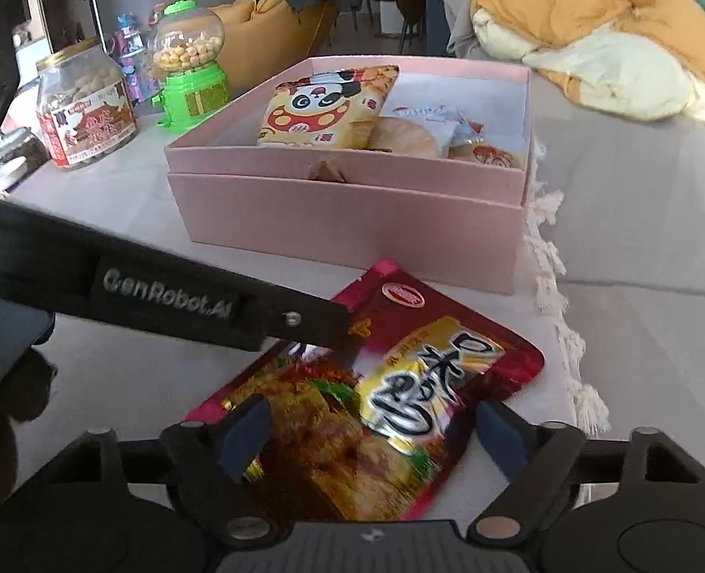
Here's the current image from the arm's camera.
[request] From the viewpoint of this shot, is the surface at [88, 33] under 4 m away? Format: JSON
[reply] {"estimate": true}
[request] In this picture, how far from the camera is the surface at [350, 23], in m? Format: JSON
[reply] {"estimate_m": 3.426}
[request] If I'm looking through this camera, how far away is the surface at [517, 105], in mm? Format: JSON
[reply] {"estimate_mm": 305}
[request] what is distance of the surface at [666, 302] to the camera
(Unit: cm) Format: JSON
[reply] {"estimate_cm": 30.0}
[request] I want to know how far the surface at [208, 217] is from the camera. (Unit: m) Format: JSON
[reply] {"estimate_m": 0.242}
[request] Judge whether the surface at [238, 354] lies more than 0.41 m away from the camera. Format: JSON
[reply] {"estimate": false}
